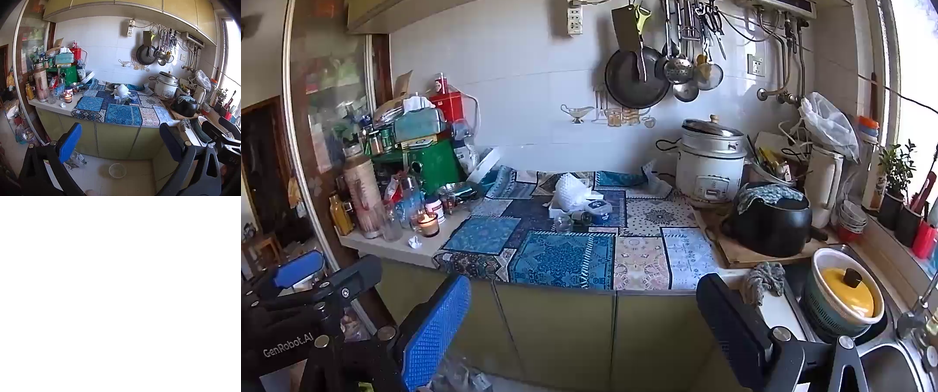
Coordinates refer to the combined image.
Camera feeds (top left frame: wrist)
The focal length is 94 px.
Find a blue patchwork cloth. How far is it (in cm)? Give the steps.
Pixel: (123, 114)
Endpoints: (105, 112), (141, 116)
Apparent size = √((141 - 105)² + (116 - 112)²) = 36 px
Actual size ≈ 24.3 cm
Distance from the camera = focal length · actual size / apparent size = 94 · 24.3 / 36 = 63.5 cm
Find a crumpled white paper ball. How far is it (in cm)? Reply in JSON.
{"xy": [62, 105], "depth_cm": 57.6}
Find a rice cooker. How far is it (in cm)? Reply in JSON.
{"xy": [165, 87], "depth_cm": 79.9}
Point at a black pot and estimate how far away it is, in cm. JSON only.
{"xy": [184, 106], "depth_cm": 61.4}
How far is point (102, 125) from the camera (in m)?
0.632
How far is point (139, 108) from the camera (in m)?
0.702
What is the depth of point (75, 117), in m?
0.577
